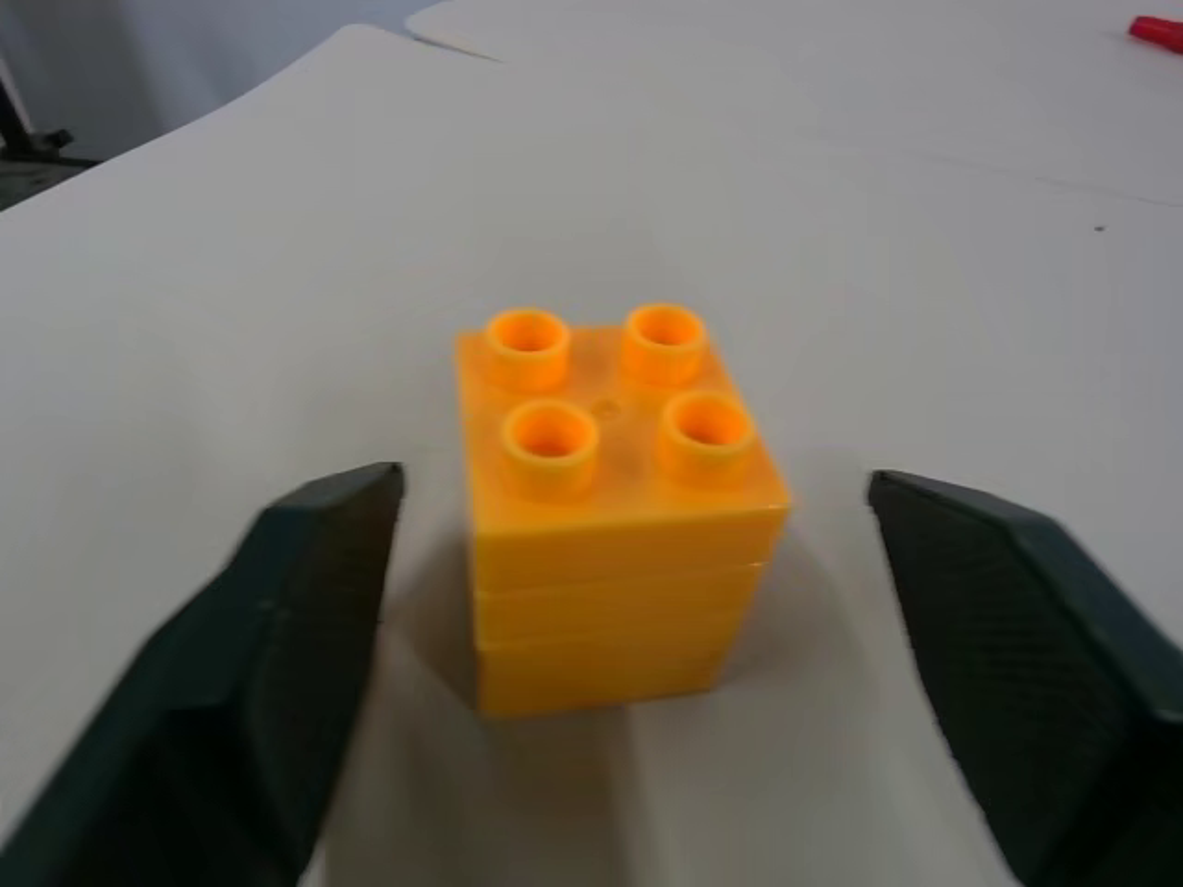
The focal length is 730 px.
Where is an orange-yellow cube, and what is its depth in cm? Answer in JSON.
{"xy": [618, 518], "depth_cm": 7.5}
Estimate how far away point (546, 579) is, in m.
0.080
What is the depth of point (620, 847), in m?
0.085
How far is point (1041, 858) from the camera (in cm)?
6.5
